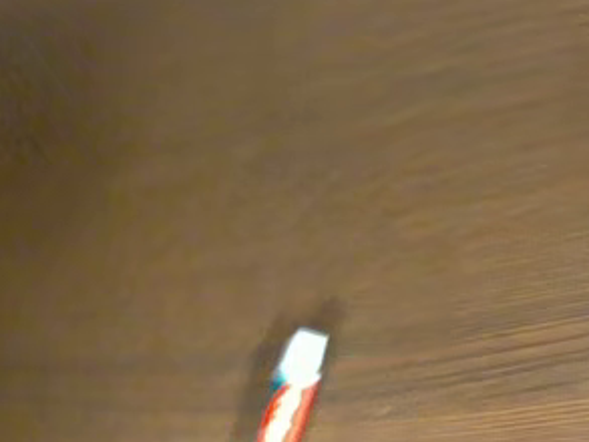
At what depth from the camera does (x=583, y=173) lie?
1.027 ft

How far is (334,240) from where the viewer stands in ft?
1.14

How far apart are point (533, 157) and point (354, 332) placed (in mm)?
127

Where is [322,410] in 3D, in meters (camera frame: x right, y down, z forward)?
(0.015, 0.099, 0.336)

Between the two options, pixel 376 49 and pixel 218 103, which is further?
pixel 218 103

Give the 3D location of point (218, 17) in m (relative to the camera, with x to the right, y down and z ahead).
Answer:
(-0.043, -0.117, 0.394)

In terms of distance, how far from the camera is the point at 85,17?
0.42 m

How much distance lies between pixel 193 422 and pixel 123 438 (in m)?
0.04

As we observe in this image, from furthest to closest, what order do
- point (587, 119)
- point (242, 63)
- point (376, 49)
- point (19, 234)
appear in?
point (19, 234)
point (242, 63)
point (376, 49)
point (587, 119)

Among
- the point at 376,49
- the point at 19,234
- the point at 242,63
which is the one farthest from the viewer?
the point at 19,234

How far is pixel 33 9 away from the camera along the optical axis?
437mm

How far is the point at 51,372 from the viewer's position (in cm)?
39.1

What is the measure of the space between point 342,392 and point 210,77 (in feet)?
0.64

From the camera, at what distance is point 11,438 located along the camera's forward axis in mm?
392

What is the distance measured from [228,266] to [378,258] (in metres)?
0.09

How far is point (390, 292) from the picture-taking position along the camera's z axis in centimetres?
33.4

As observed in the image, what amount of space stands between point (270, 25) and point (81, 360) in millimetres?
221

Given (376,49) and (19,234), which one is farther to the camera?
(19,234)

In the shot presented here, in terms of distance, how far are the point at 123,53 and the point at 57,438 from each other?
0.23 m

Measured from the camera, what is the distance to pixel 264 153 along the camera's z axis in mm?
370

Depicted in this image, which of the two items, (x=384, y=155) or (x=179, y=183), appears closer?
(x=384, y=155)

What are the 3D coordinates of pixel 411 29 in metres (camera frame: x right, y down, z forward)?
(0.063, -0.103, 0.355)

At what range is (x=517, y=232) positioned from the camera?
319 millimetres
